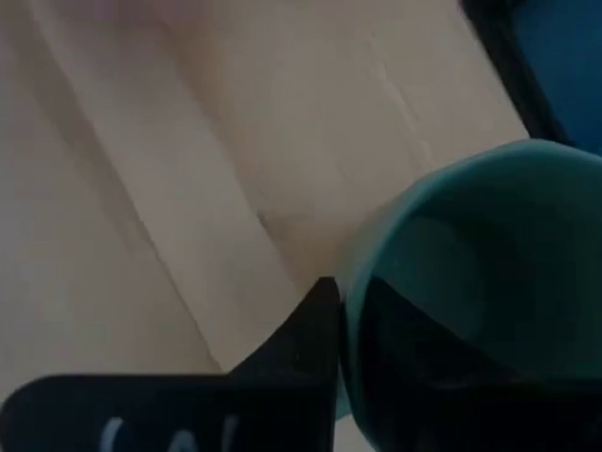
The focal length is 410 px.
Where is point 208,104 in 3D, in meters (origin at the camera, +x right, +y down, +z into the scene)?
(-0.044, -0.058, 0.198)

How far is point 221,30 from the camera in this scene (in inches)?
7.97

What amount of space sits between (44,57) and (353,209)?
0.521ft

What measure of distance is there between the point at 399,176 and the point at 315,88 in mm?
62

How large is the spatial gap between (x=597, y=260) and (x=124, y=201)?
0.186 m

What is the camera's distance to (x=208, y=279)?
0.190m

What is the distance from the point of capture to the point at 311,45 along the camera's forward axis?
0.209 metres

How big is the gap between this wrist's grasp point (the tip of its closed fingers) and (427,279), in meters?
0.064

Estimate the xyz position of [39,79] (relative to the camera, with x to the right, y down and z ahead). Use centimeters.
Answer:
(-11.8, -6.6, 18.7)

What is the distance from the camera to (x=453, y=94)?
8.65 inches

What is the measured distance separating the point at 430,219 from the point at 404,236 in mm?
13

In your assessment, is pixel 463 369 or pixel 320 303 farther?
pixel 320 303

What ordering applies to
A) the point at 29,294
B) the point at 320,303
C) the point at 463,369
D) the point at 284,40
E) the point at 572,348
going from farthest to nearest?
the point at 284,40, the point at 29,294, the point at 572,348, the point at 320,303, the point at 463,369

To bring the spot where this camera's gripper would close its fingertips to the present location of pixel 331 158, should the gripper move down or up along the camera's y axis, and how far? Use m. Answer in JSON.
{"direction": "up", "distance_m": 0.054}

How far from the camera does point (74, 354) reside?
0.178 m

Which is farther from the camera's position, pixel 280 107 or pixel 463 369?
pixel 280 107

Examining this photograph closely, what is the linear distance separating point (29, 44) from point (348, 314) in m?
0.194

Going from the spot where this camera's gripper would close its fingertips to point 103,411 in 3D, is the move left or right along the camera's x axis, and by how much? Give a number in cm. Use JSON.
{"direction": "left", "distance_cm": 3.2}

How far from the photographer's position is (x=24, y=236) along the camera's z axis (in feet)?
0.589

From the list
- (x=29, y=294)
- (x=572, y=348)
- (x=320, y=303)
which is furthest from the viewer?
(x=29, y=294)

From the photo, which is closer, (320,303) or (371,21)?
(320,303)

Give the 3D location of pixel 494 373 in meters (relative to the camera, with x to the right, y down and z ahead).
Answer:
(0.028, 0.021, 0.057)

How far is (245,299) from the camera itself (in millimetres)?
191

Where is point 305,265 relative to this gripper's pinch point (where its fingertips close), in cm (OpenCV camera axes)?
(-1.2, -0.1, 8.8)

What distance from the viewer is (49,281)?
179 millimetres

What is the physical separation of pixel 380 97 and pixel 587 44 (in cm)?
24.1

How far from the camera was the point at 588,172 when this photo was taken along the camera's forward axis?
10.4cm
